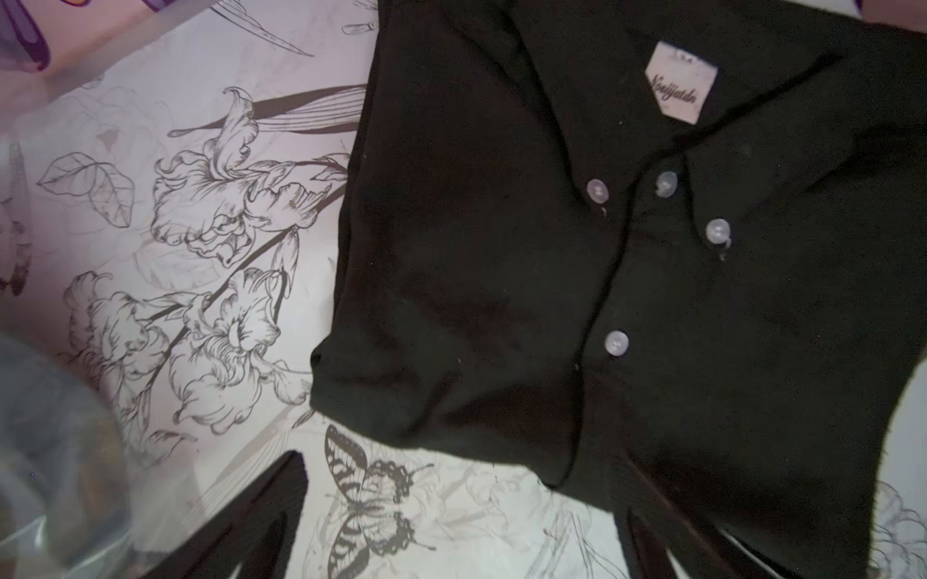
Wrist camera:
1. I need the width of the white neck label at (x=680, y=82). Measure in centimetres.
about 3.3 centimetres
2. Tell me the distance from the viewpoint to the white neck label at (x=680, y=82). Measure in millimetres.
about 163 millimetres
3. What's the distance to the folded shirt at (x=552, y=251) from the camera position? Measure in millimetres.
about 163 millimetres
